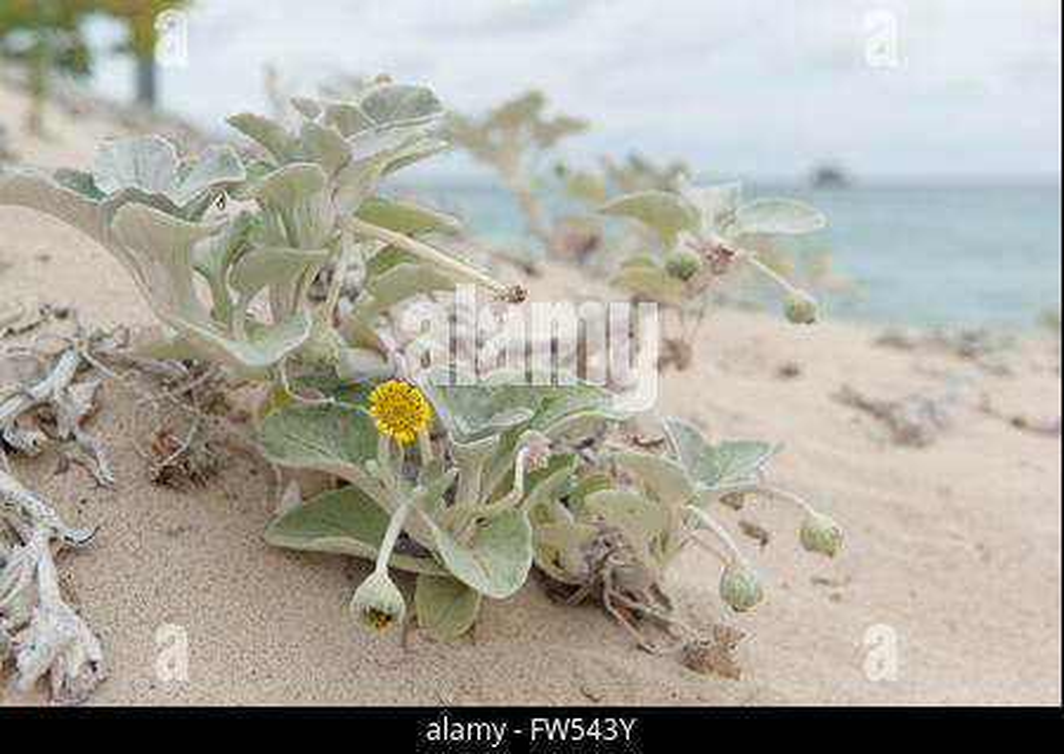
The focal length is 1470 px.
**Question:** open gripper how much for the silvery green leaf at x=180, y=291, in millimeters? No need to be exact.
**Answer:** 35 mm

**Question:** open gripper how much for the plant stem at x=426, y=254, in millimeters? No need to be exact.
**Answer:** 5 mm

**Question:** How far away from the viewer does the plant stem at x=426, y=254 sit, in millimeters? No need to be exact.
**Answer:** 503 mm

**Question:** Where along the depth axis is the fuzzy leaf at x=164, y=171, counting from the camera, in millimeters? No need to be exact.
**Answer:** 487 mm

